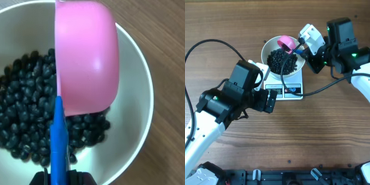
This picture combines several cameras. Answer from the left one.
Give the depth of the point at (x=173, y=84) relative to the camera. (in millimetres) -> It's roughly 308 millimetres from the lens.
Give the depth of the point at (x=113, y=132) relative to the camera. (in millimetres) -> It's roughly 233 millimetres from the lens.
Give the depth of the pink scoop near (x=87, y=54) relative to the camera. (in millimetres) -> It's roughly 125 millimetres from the lens.
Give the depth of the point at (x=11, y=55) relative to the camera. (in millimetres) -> It's roughly 242 millimetres from the lens.
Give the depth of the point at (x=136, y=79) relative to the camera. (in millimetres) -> It's roughly 211 millimetres from the lens.
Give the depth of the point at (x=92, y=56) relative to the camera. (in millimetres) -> It's roughly 125 millimetres from the lens.
